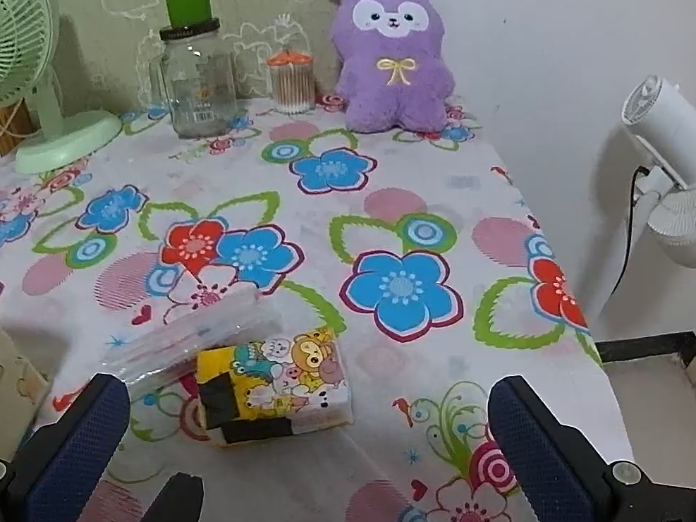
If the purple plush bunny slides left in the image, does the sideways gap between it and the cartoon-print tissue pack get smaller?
yes
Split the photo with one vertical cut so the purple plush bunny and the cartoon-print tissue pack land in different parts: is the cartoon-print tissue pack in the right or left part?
left
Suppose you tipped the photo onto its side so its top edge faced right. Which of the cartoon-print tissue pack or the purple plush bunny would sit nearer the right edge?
the purple plush bunny
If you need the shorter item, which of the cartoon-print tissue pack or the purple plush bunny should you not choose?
the purple plush bunny
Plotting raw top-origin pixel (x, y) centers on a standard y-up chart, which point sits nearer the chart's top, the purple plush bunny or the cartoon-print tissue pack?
the cartoon-print tissue pack
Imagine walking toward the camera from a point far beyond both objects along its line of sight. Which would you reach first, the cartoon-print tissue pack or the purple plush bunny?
the purple plush bunny
